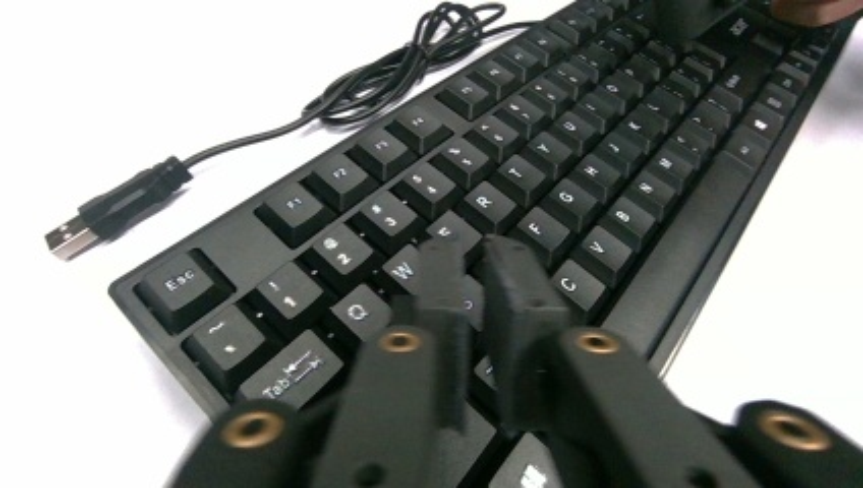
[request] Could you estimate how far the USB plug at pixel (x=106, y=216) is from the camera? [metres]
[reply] 0.139
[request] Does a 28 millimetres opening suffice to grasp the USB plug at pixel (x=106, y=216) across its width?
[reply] Yep.
